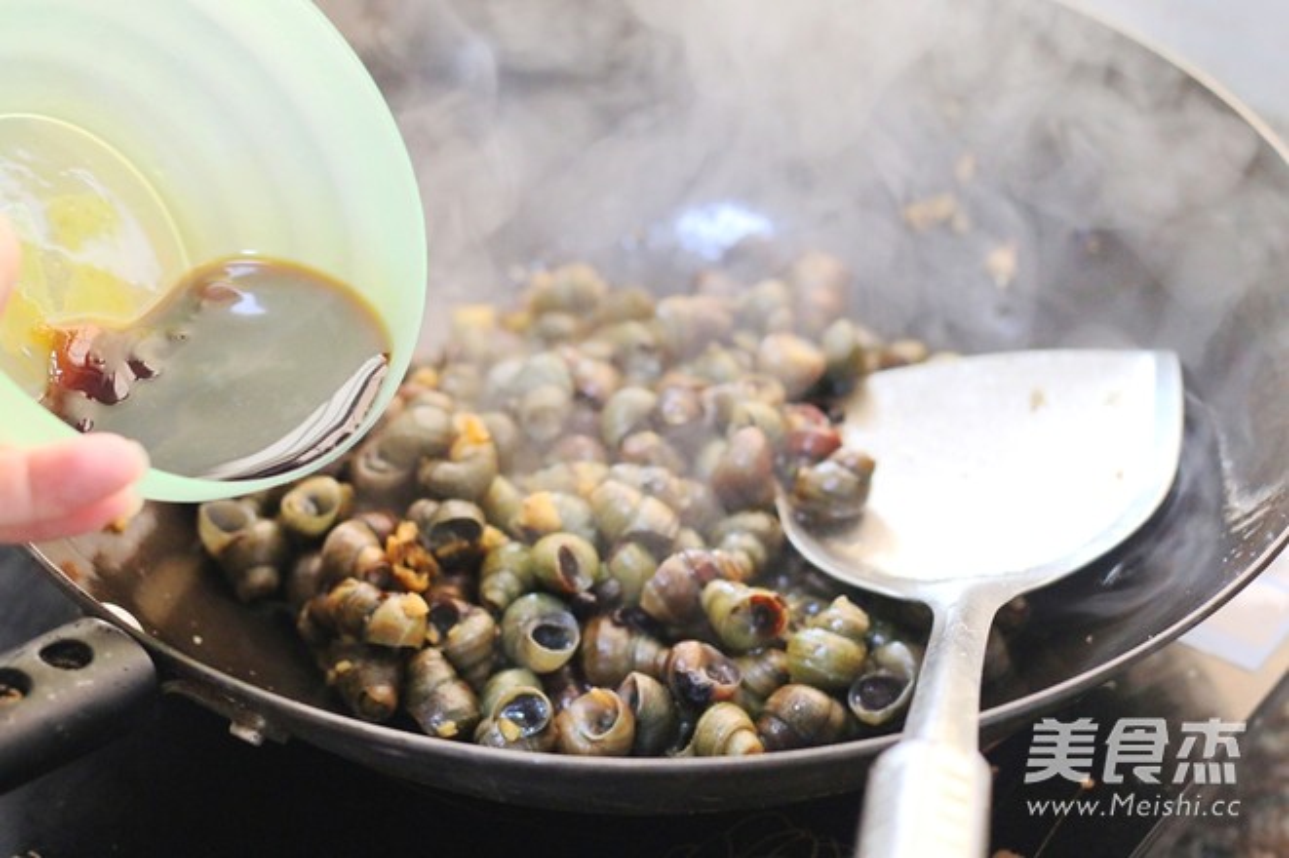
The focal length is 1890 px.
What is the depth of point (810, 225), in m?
0.600
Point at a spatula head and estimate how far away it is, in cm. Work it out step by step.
Position in the image: (1005, 467)
Opposite edges: (790, 533), (1180, 408)
Size in pixels = sqrt((1180 - 790)^2 + (533 - 408)^2) = 410 px
True size: about 10.8 cm
Distance from the camera = focal length * true size / size in pixels = 1890 * 10.8 / 410 = 49.8 cm
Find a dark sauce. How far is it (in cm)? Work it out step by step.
Position in the image: (227, 371)
Opposite edges: (43, 398), (387, 351)
Size in pixels = sqrt((387 - 43)^2 + (398 - 351)^2) = 347 px
True size: about 7.5 cm
Distance from the camera = focal length * true size / size in pixels = 1890 * 7.5 / 347 = 40.9 cm
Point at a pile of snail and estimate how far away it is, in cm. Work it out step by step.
Position in the image: (595, 529)
Opposite edges: (233, 587), (876, 476)
Size in pixels = sqrt((876 - 233)^2 + (587 - 476)^2) = 653 px
True size: about 16.7 cm
Distance from the camera = focal length * true size / size in pixels = 1890 * 16.7 / 653 = 48.3 cm
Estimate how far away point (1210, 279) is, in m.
0.522
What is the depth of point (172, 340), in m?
0.411
